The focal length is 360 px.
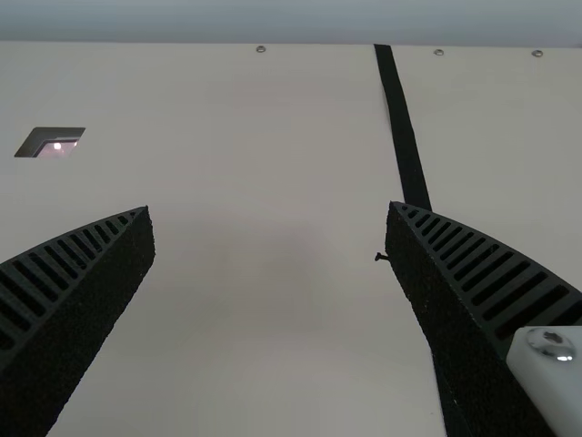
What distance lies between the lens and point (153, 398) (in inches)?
9.76

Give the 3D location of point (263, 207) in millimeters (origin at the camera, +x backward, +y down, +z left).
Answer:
(-347, -11, 28)

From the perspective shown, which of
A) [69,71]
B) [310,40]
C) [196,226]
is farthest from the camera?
[310,40]

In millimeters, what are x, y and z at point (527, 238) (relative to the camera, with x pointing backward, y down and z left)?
(-320, 19, -214)

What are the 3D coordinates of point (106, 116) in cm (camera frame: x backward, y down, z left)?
(-43.3, -12.3, 22.6)

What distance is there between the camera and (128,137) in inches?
16.15

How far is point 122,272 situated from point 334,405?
196 mm

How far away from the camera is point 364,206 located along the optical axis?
0.35m

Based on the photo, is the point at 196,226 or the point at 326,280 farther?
the point at 196,226

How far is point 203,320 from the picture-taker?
0.920ft

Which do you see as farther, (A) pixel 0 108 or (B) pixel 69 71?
(B) pixel 69 71

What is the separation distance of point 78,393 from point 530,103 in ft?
1.83

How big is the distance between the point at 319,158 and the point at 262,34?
29.7 centimetres

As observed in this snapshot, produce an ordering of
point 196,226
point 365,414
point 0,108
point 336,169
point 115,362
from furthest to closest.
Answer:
point 0,108, point 336,169, point 196,226, point 115,362, point 365,414

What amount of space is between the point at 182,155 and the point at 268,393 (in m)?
0.26

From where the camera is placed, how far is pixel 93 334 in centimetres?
8.7

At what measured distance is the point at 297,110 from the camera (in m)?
0.43

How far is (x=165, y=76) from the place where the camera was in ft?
1.58

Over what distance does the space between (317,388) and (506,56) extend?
0.52 metres

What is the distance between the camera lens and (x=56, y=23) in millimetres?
559

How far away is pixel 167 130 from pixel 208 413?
30.7 cm

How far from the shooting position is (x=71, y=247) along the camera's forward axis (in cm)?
9.2

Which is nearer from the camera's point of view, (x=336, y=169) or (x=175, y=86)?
(x=336, y=169)
